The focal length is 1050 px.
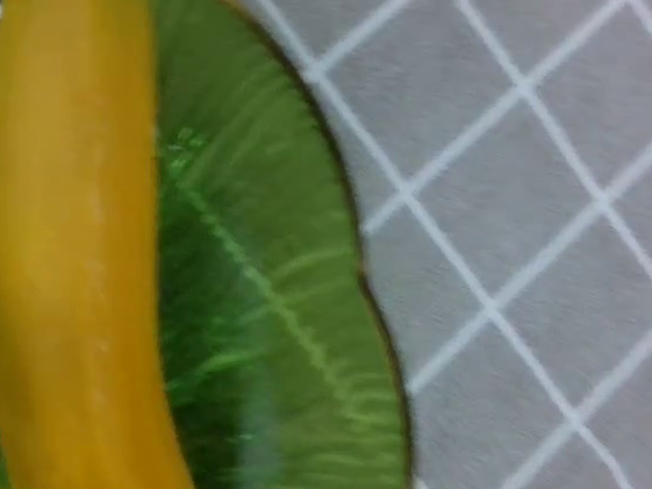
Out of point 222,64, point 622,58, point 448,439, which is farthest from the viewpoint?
point 622,58

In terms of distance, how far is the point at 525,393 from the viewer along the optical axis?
0.309 metres

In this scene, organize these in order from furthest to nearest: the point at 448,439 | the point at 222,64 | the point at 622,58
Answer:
the point at 622,58 > the point at 448,439 > the point at 222,64

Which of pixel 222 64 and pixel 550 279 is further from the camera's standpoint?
pixel 550 279

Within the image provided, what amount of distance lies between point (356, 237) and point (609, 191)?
11.9 cm

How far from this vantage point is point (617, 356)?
0.325m

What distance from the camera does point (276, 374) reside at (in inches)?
9.71

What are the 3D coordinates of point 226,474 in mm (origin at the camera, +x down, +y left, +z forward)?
(55, 23, 245)

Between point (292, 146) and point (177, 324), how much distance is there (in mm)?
50

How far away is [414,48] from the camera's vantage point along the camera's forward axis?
311 mm

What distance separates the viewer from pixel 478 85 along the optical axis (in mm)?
319

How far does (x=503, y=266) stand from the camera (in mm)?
313

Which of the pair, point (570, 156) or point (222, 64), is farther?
point (570, 156)

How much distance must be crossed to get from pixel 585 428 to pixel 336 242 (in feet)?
0.373

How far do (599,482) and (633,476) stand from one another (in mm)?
12

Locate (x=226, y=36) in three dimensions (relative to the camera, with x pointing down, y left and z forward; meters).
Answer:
(-0.045, 0.022, 0.232)

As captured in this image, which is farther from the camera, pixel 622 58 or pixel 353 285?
pixel 622 58

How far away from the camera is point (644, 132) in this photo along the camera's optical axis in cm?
34.1

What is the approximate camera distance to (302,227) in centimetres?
24.3

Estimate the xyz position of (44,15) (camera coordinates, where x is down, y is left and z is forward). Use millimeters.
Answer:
(-43, 53, 197)

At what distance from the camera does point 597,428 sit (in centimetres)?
31.4

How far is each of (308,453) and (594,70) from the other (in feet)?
0.530

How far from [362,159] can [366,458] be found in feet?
0.303
